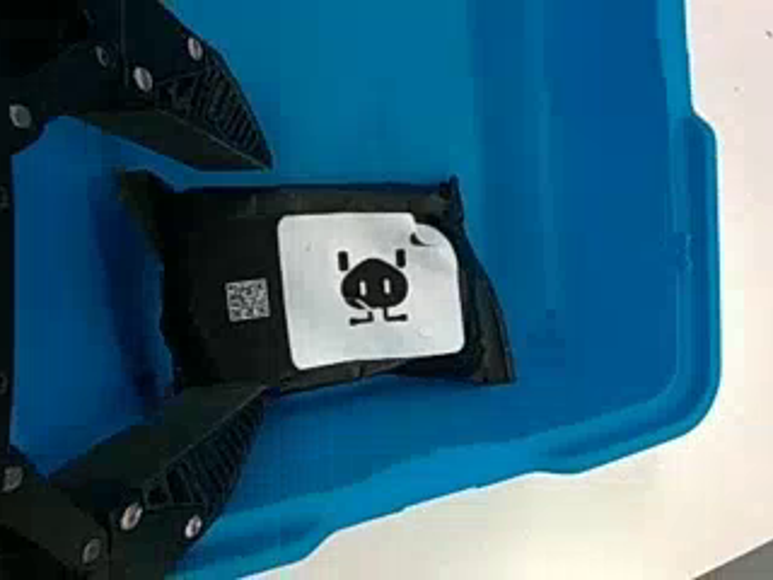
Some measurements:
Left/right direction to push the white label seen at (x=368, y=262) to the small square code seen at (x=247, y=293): left.
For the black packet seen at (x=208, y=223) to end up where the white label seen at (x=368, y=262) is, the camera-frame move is 5.1 cm right, 1.2 cm down and 1.8 cm forward.
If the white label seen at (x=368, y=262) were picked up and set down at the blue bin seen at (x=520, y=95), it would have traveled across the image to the right.
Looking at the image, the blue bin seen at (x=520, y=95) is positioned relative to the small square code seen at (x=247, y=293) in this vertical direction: up.
